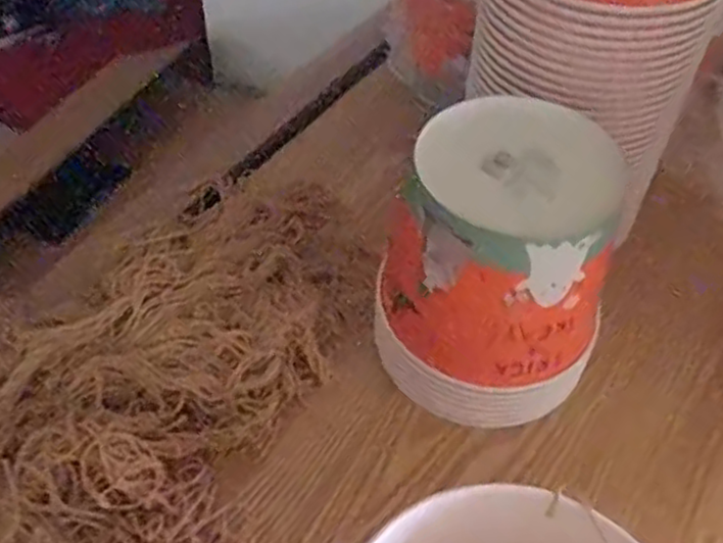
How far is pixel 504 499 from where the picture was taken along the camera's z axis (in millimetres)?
359

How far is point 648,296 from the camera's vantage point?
58.0cm

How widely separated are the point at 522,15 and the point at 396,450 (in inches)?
12.19

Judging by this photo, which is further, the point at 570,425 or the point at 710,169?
the point at 710,169

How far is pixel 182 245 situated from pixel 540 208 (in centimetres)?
28.4

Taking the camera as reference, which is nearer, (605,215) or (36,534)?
(605,215)

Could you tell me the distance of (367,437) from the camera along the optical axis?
51.6 centimetres

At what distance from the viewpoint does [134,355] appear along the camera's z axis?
0.504m

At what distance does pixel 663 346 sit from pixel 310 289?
10.71 inches

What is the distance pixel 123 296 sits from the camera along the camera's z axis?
519mm

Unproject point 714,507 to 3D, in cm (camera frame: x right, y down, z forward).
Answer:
(23.3, 15.6, 48.4)

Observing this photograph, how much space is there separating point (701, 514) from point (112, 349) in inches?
16.17

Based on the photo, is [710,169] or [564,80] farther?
[710,169]

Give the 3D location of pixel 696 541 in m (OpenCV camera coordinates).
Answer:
(0.216, 0.174, 0.471)

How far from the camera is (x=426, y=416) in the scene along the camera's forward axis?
0.527m

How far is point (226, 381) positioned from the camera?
1.630 ft

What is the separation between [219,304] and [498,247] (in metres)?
0.219

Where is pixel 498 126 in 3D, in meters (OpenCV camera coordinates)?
(0.084, -0.089, 0.450)

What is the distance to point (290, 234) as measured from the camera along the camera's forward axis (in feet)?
1.986

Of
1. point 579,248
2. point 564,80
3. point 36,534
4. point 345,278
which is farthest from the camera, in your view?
point 345,278

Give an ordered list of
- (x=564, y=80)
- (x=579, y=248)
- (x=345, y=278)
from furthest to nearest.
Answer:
(x=345, y=278)
(x=564, y=80)
(x=579, y=248)

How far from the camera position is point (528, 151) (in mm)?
442

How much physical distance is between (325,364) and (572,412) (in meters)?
0.182
